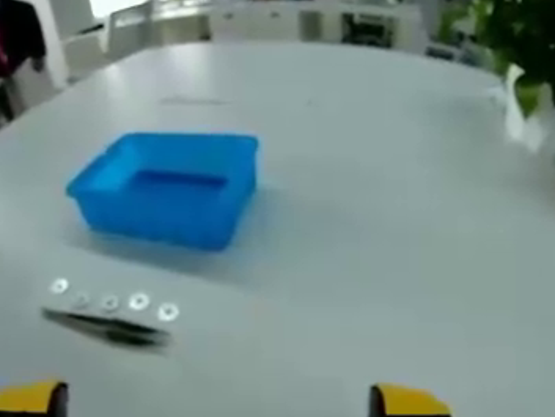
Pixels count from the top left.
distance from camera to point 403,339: 22.0 centimetres
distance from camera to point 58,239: 29.9 centimetres
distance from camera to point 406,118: 51.5 centimetres
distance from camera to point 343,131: 47.1 centimetres
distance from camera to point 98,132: 51.0 centimetres
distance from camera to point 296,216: 32.6 centimetres
